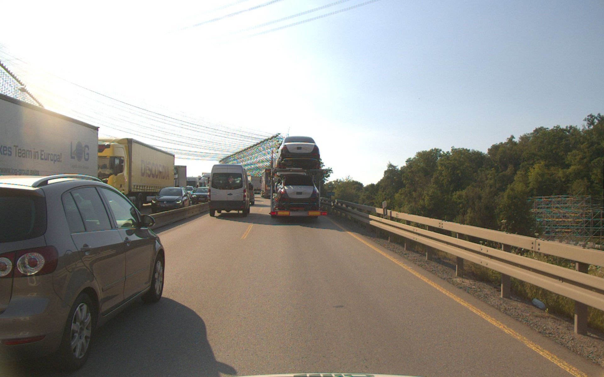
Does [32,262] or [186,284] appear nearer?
[32,262]

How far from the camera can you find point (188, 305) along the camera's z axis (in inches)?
264

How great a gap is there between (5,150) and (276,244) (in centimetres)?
859

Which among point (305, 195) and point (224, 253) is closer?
point (224, 253)

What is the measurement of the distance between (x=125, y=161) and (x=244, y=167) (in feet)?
21.5

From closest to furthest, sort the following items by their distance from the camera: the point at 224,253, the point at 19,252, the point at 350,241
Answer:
the point at 19,252 → the point at 224,253 → the point at 350,241

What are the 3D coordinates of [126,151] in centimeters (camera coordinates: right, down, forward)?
(-995, -178, 2801)

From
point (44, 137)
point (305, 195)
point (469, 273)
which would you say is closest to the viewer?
point (469, 273)

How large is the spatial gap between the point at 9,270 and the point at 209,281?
194 inches

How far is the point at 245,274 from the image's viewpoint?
9051mm

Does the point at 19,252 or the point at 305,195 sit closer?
the point at 19,252

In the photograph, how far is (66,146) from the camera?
19.5 meters

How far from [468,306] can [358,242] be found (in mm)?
7978

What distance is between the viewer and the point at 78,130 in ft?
68.0

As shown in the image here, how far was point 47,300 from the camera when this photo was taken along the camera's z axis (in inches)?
145

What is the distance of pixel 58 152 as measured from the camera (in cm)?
1876

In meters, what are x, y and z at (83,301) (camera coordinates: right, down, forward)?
(-1.87, 0.93, 4.26)

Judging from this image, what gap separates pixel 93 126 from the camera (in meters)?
22.2

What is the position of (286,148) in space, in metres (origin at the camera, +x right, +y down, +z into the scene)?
(-0.89, -1.51, 21.94)

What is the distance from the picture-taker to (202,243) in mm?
13837

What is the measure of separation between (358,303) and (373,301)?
0.23 m

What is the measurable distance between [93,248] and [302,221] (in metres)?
19.7

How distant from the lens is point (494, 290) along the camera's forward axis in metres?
8.24
